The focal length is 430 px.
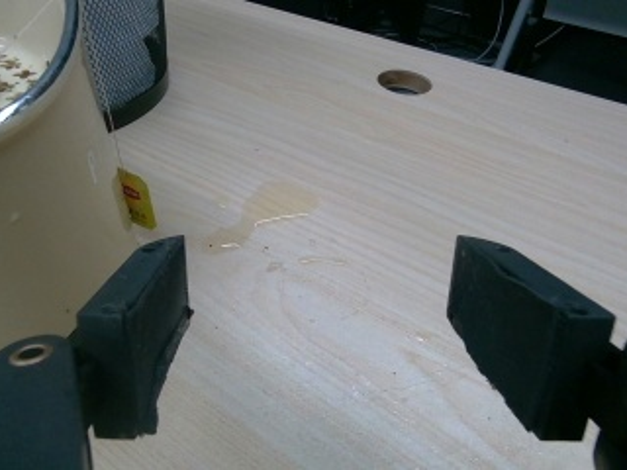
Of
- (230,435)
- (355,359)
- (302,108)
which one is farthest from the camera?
(302,108)

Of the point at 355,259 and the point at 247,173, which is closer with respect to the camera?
the point at 355,259

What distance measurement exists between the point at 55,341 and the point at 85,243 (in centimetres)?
7.7

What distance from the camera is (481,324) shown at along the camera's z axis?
0.295ft

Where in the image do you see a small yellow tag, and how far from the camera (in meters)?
[138, 208], 0.205 meters

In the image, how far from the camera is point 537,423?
0.074 m

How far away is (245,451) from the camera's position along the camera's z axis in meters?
0.165

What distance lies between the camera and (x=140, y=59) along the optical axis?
31.4 centimetres

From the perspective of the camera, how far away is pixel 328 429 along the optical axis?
0.175 meters

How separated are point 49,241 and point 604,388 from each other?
12.9 cm

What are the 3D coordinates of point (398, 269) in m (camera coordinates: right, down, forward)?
(0.046, 0.019, 0.238)

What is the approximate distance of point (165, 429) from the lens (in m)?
0.167

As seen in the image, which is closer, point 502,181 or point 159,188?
point 159,188

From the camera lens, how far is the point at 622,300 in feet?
0.782

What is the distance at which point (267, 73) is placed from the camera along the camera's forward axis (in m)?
0.389

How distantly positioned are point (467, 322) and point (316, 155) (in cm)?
22.5

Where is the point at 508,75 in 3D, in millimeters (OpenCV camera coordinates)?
(187, -154, 423)

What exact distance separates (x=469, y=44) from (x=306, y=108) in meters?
1.985
